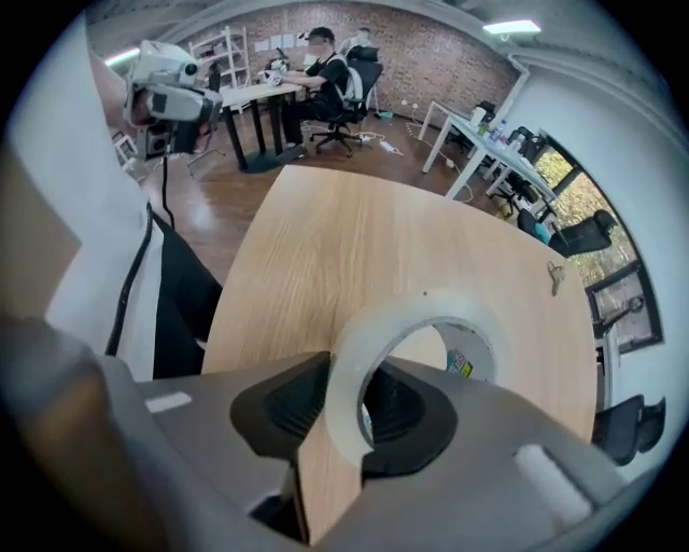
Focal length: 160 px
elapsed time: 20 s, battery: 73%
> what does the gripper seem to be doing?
it looks like it's picking up or moving a roll of tape over the wooden table.
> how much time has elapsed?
20 s have elapsed.
> Distance of point 483,268 from the lens? Answer in cm. Tell me briefly.
Estimated at 23.5 centimetres.
> Could you tell me how far apart the table at pixel 355,236 and point 483,268 really are? Answer in cm. Tell me briefly.
Roughly 23.2 centimetres.
> Tell me the distance between the camera and point 416,357. Answer in cm. Tell me briefly.
Approximately 16.2 centimetres.
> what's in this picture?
a fisheye view from a gripper with a roll of tape at its jaws over a wooden table, with keys on the table and people, desks and chairs in an office behind.
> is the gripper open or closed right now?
it's partly closed, with the rim of a roll of tape between its jaws.
> How far is the table at pixel 355,236 from where the picture was taken? Answer in cm. Answer in a sentence.
The camera is 22.2 centimetres from the table at pixel 355,236.
